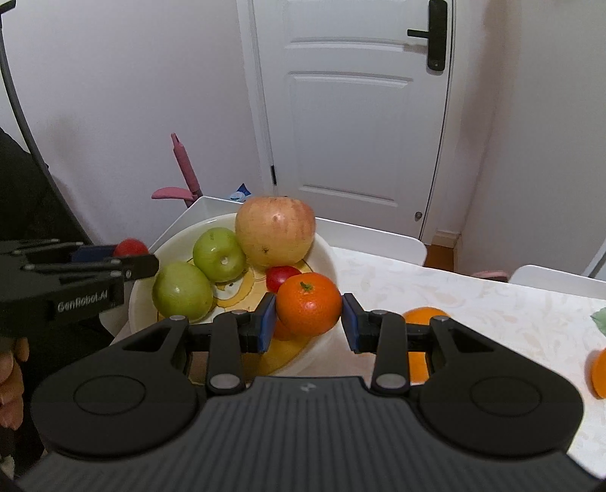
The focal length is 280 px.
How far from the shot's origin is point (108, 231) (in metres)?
0.644

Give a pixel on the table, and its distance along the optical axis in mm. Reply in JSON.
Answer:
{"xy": [474, 303], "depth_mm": 242}

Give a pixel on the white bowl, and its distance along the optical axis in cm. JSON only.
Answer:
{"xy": [326, 261], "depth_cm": 26.4}

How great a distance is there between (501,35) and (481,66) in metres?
0.156

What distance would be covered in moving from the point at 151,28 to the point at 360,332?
0.915 m

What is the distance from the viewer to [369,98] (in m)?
0.987

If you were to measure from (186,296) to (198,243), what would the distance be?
5.8cm

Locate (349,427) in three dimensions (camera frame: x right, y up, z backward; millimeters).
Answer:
(8, -37, -43)

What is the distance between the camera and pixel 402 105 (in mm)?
954

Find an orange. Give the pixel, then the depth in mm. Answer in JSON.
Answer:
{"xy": [309, 309], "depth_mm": 122}

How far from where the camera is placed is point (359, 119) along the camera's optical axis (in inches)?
41.90

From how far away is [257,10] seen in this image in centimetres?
86.6

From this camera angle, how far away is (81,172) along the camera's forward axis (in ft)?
1.720

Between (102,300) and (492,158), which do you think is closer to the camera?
(102,300)

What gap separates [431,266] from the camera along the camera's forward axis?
1243 millimetres

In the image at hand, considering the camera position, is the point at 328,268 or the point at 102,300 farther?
the point at 328,268

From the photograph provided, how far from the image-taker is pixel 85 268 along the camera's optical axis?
4.83 inches

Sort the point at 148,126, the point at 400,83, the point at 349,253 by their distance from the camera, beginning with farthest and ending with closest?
the point at 400,83 > the point at 148,126 > the point at 349,253

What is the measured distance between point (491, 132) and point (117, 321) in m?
1.189

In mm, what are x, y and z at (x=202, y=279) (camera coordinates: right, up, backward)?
(-90, -41, -233)
